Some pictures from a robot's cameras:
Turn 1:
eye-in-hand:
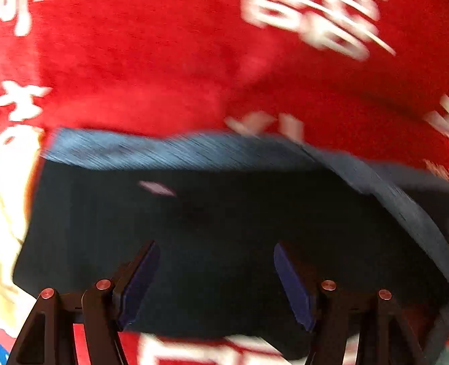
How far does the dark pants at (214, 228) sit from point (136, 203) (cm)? Approximately 7.6 centimeters.
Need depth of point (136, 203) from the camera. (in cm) Approximately 17.8 centimeters.
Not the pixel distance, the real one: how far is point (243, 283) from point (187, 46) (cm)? Approximately 25.7 centimeters.
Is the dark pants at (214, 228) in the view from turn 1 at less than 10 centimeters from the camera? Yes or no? No.
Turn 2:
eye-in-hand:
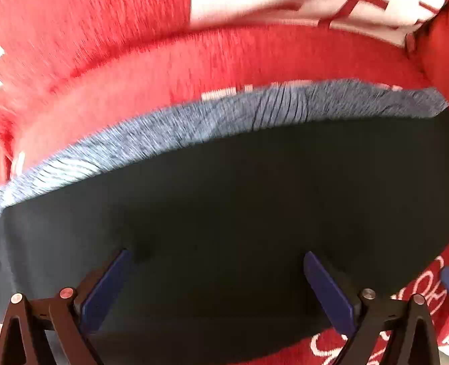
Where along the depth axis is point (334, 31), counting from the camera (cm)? Approximately 20.4 centimeters.
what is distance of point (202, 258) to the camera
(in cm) Approximately 12.5 centimeters.
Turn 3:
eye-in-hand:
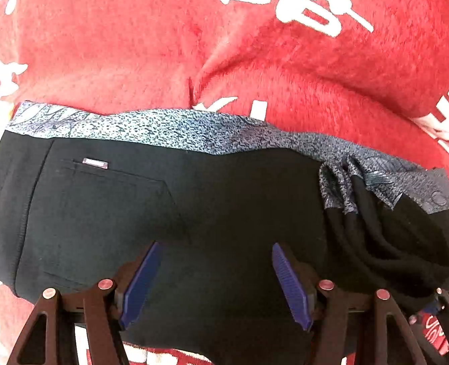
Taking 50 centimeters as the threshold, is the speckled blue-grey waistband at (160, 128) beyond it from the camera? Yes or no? No.
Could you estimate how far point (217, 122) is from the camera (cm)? Approximately 19.8 centimeters.
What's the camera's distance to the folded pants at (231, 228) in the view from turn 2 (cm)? Approximately 13.0 centimeters.
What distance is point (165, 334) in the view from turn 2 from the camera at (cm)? Approximately 10.9 centimeters.
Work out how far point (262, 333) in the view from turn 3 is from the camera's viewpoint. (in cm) Approximately 12.1 centimeters.
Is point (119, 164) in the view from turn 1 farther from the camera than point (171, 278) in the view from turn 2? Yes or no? Yes.
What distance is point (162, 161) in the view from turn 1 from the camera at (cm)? Approximately 19.6 centimeters.
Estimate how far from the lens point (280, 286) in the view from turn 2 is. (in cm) Approximately 11.7 centimeters.
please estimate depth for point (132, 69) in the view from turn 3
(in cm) Approximately 25.1 centimeters.
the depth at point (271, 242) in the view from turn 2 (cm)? Approximately 12.6 centimeters.
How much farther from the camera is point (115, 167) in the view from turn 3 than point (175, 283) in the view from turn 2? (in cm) 5.6 centimeters.
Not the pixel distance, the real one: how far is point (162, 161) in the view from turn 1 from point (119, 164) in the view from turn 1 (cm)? Approximately 4.4 centimeters.
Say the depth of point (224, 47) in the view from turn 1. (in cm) Approximately 20.6 centimeters.
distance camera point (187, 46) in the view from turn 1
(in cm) Approximately 20.3 centimeters.
